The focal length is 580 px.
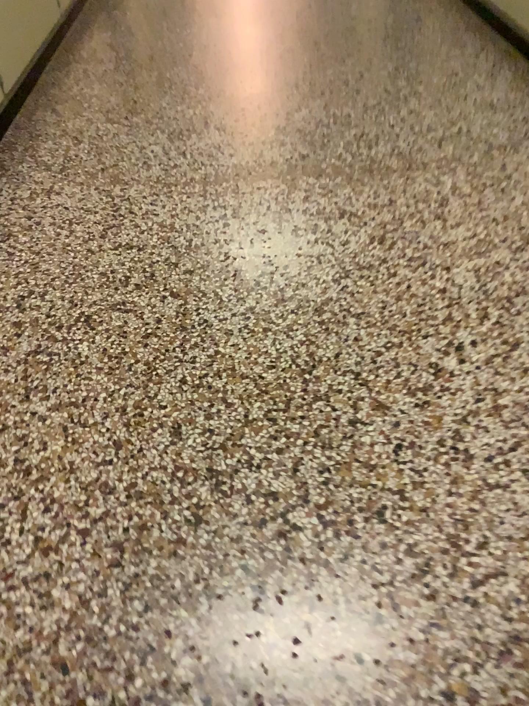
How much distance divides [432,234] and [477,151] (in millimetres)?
700

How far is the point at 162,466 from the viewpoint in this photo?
1.39 metres

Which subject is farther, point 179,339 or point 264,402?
point 179,339

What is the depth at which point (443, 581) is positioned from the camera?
1168 mm

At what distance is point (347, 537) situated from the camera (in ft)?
4.06

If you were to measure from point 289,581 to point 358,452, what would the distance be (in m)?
0.36

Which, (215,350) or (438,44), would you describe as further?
(438,44)

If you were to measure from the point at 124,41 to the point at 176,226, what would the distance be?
90.9 inches

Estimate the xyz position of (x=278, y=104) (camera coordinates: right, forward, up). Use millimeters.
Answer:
(76, 2971, 1224)

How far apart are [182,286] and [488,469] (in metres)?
1.06

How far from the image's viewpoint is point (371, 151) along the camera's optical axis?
2.54 m

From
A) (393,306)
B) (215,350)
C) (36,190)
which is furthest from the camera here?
(36,190)

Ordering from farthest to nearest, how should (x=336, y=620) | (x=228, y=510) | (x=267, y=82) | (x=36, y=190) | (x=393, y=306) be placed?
(x=267, y=82)
(x=36, y=190)
(x=393, y=306)
(x=228, y=510)
(x=336, y=620)

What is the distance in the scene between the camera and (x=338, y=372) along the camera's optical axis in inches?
62.5

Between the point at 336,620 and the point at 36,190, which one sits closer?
the point at 336,620

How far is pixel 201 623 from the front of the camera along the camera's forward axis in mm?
1122

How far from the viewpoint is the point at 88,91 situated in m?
3.18

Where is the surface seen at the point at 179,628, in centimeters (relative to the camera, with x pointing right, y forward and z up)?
(-16, 112, -54)

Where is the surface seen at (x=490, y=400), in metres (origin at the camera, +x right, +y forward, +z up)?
(0.58, 1.49, -0.14)

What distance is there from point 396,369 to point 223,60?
105 inches

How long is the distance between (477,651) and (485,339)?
2.79ft

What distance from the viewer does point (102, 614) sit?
114 centimetres

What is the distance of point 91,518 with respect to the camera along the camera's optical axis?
1292 millimetres
